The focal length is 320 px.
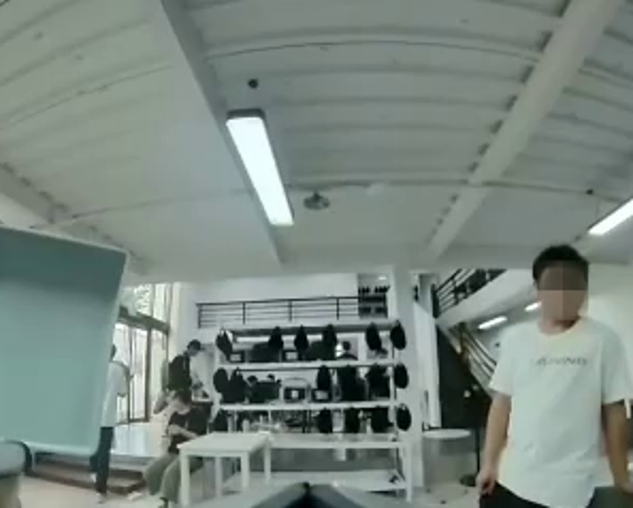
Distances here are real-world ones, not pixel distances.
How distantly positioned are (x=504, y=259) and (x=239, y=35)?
3.875 meters

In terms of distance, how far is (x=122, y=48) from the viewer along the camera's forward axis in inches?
60.34

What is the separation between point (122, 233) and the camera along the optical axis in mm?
3418

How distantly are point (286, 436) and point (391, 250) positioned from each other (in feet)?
8.392

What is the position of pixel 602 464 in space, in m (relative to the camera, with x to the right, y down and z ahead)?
(1.041, 0.689, 0.760)

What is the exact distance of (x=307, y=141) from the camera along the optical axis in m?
2.424

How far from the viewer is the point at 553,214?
10.425ft

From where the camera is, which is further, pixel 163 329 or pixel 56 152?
pixel 163 329

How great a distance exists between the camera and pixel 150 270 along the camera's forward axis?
13.482ft

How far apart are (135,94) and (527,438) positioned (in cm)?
267.7

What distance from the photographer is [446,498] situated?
2.513 metres

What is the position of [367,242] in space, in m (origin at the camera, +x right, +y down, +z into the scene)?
(0.631, -0.153, 4.000)

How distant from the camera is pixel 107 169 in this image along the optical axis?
2433mm

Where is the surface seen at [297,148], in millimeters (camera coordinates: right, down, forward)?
(-144, -810, 2476)

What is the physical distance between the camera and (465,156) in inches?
99.60

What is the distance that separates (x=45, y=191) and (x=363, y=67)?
2879 mm

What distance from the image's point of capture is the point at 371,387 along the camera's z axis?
303.3cm

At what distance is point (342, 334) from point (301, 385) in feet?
2.315

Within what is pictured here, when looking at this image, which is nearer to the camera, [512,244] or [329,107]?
[329,107]

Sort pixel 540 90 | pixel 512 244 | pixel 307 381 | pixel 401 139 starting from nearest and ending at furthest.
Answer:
1. pixel 540 90
2. pixel 401 139
3. pixel 307 381
4. pixel 512 244

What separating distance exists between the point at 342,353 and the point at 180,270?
2413 millimetres

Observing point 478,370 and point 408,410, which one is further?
point 478,370

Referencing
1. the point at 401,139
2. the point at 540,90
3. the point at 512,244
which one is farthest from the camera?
the point at 512,244
